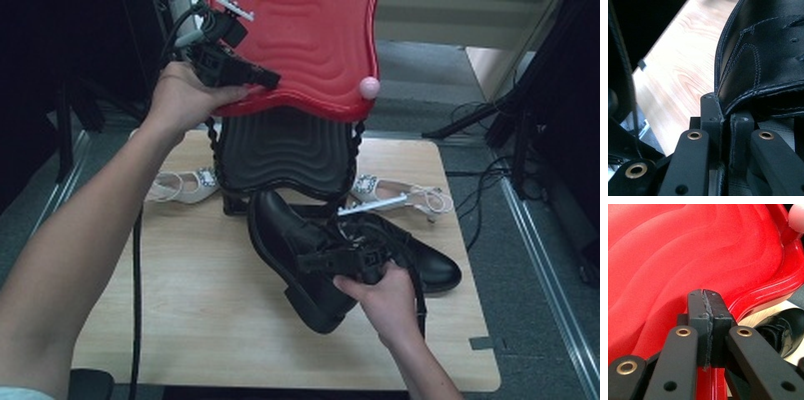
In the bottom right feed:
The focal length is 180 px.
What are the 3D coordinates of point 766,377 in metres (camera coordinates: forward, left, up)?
(0.054, -0.018, -0.022)

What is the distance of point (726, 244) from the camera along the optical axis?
0.157 metres

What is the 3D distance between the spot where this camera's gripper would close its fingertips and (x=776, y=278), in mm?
77

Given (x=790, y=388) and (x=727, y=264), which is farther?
(x=727, y=264)

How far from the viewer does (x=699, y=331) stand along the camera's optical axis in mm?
83

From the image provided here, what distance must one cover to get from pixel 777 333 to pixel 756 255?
0.900ft

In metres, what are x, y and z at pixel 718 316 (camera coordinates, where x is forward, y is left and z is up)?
(0.084, -0.006, -0.007)

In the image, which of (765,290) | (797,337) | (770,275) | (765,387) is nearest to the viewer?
(765,387)

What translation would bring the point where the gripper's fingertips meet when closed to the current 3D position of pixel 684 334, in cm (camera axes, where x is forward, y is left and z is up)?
(-3.6, 0.6, -1.2)

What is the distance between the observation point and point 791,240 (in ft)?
0.588

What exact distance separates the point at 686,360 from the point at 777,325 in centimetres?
38.7

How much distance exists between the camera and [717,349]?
87mm

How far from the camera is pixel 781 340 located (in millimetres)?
393

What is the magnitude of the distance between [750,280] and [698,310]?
3.26 inches

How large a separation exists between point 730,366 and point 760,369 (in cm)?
2.7

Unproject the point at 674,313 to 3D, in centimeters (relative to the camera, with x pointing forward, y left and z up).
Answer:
(12.2, 2.2, -0.8)

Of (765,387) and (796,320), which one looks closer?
(765,387)

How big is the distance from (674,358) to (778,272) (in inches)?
5.52

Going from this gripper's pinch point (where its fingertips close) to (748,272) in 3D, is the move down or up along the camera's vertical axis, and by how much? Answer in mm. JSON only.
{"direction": "up", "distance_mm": 28}

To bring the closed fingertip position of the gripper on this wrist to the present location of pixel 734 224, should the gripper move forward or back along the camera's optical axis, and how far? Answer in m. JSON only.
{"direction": "forward", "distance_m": 0.049}

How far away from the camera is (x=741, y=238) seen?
0.534ft

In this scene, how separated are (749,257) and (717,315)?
9.7 cm

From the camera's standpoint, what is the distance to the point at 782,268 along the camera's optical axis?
6.75 inches

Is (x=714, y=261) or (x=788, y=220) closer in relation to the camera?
(x=714, y=261)

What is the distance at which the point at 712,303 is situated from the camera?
0.097 m

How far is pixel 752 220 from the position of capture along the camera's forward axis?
16.9 cm

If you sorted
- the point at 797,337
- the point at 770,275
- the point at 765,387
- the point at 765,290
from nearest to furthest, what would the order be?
1. the point at 765,387
2. the point at 765,290
3. the point at 770,275
4. the point at 797,337
